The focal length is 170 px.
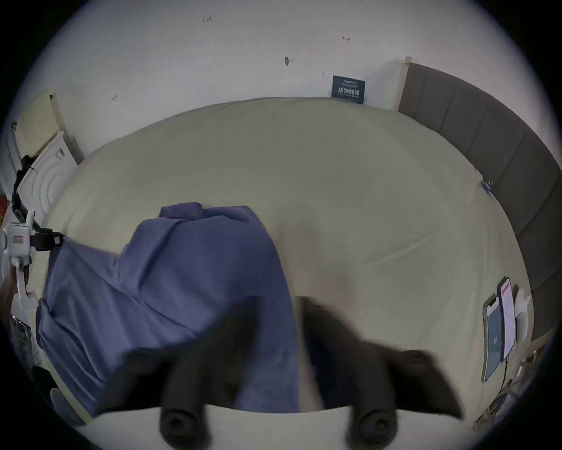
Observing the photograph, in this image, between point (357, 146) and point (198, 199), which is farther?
point (357, 146)

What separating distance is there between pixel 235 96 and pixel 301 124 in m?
0.52

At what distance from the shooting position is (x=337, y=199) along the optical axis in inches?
8.04

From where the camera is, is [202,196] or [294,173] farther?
[294,173]

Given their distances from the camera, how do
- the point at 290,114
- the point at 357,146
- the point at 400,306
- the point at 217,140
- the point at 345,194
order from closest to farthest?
1. the point at 400,306
2. the point at 345,194
3. the point at 357,146
4. the point at 217,140
5. the point at 290,114

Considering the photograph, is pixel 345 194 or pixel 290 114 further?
pixel 290 114

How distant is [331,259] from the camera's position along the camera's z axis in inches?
6.24

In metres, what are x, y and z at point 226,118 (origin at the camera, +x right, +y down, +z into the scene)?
(-0.168, -0.324, 0.422)

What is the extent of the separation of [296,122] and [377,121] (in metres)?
0.28

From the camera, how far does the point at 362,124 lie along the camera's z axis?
37.4cm

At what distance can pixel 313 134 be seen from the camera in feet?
1.04

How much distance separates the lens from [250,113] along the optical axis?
1.446ft

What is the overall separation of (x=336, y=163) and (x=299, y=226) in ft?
0.47

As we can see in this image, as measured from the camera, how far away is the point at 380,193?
210 mm

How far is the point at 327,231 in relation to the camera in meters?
0.18

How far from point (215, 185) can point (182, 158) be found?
14.5 centimetres

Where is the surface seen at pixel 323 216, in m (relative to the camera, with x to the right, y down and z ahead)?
(0.049, -0.011, 0.189)

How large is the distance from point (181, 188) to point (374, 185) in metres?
0.30

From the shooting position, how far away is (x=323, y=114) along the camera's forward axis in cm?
41.4

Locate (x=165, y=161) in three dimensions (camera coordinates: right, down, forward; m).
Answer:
(-0.249, -0.139, 0.286)

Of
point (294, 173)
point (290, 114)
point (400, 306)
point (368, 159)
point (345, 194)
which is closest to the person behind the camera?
point (400, 306)

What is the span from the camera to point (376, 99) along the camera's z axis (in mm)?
617

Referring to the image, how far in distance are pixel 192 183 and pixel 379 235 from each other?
27.1 centimetres
